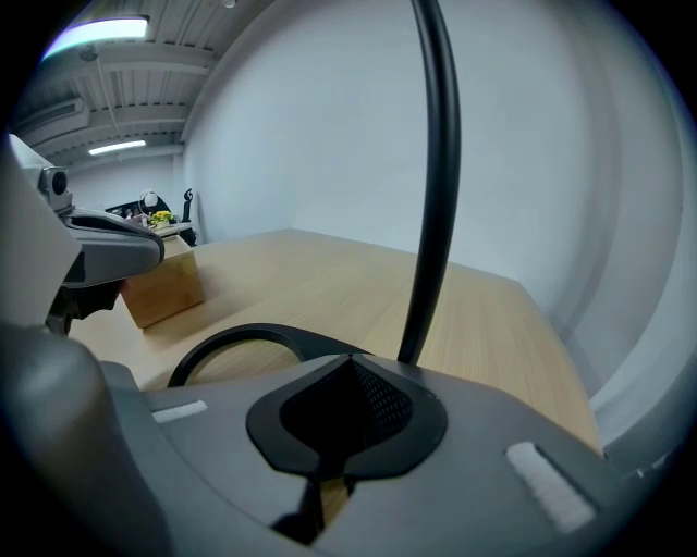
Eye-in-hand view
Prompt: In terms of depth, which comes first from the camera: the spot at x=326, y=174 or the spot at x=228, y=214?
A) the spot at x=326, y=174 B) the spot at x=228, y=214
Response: A) the spot at x=326, y=174

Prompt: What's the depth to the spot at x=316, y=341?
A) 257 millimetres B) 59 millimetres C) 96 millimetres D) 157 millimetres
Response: D) 157 millimetres

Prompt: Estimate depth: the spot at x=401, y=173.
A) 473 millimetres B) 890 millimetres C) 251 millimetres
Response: A) 473 millimetres

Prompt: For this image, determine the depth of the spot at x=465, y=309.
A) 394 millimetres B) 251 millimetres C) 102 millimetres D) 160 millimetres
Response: B) 251 millimetres

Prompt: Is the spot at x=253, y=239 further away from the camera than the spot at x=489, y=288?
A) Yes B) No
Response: A) Yes

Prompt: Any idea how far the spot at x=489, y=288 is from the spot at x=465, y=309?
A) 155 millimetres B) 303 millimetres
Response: A) 155 millimetres

